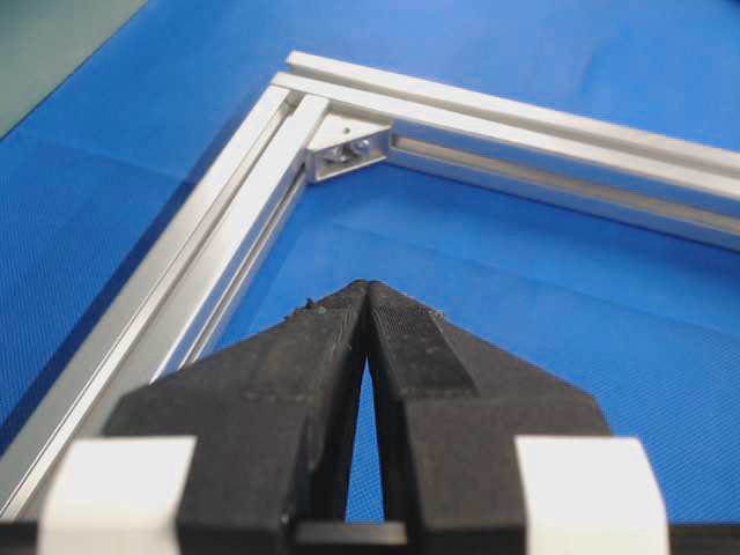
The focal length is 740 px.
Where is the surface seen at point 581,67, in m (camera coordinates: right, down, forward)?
(0.118, -0.108, 0.387)

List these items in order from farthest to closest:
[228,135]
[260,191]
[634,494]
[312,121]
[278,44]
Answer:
[278,44] > [228,135] > [312,121] > [260,191] > [634,494]

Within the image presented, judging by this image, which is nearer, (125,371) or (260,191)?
(125,371)

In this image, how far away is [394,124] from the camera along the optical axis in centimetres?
31.3

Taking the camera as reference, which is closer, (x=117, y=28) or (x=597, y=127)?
(x=597, y=127)

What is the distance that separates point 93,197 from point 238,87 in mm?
96

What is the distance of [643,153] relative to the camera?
0.310 metres

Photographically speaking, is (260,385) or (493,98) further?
(493,98)

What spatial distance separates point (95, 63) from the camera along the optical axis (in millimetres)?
370

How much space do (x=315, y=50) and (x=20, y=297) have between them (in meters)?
0.198

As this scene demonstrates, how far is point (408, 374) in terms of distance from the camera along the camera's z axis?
8.8 centimetres

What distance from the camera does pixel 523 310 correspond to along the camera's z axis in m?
0.279

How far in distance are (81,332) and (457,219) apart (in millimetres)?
154

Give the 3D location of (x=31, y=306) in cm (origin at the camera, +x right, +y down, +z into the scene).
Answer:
(-11.9, 1.3, 26.9)

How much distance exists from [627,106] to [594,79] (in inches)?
0.98

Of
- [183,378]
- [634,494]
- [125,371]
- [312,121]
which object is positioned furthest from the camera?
[312,121]

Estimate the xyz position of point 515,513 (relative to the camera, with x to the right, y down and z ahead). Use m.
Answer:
(0.013, 0.020, 0.061)

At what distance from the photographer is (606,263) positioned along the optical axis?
29.9 centimetres

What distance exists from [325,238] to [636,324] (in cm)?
12.5

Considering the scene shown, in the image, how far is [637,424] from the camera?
25.0 centimetres

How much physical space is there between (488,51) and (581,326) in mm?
181

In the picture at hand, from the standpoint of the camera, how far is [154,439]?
6.9 cm

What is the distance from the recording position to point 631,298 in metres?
0.287
